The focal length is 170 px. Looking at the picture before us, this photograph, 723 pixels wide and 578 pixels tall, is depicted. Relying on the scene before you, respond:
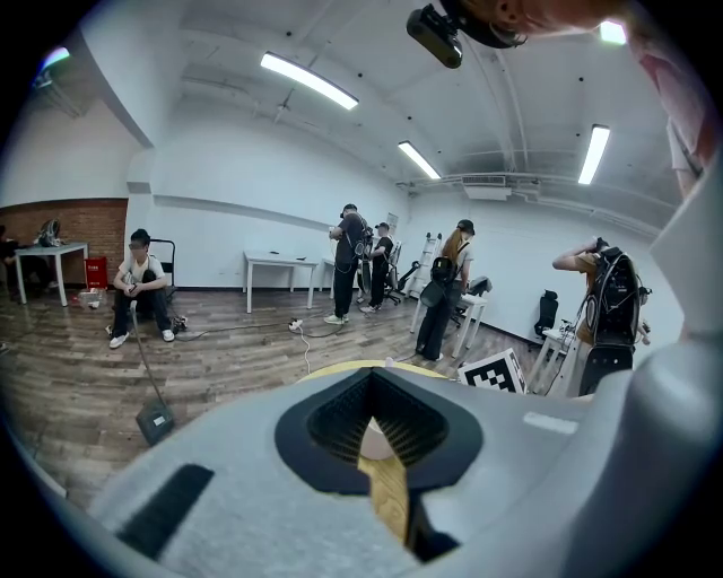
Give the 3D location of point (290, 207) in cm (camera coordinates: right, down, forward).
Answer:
(-128.8, -143.2, 272.3)

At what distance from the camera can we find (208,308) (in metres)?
1.757

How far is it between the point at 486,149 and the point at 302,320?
4150 mm

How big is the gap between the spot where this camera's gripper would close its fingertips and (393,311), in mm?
3233

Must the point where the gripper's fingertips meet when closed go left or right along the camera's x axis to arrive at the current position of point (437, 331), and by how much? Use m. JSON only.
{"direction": "right", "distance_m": 0.779}

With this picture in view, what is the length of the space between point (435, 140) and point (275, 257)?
3.344m

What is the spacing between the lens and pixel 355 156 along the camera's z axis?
3.099 metres

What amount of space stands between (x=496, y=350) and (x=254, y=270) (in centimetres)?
417.5

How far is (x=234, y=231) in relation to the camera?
90.30 inches

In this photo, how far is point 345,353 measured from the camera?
64.97 inches

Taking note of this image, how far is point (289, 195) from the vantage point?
263.9cm

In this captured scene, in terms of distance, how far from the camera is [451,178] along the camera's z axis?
3.072 m

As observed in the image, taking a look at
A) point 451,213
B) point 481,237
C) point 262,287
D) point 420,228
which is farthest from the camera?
point 420,228

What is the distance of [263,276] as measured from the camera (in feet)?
9.128

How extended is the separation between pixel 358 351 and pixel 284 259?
162.2 cm

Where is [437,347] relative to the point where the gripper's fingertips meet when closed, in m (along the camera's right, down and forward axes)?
(0.800, 0.597, 1.619)

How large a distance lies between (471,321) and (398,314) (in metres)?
1.811

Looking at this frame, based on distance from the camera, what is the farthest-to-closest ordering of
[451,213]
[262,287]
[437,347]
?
[451,213] → [262,287] → [437,347]

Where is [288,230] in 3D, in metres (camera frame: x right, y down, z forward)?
(-1.367, -1.041, 2.877)

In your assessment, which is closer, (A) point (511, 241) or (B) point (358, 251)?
(B) point (358, 251)

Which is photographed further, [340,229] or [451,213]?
[451,213]

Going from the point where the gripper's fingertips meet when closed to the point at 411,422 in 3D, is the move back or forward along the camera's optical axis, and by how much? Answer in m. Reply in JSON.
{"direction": "back", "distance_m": 0.043}

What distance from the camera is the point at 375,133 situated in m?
2.434

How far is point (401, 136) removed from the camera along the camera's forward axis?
2405mm

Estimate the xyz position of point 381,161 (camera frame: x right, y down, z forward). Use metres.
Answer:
(0.385, -2.786, 3.261)

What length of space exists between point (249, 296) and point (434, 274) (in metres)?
2.209

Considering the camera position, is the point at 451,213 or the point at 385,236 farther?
the point at 451,213
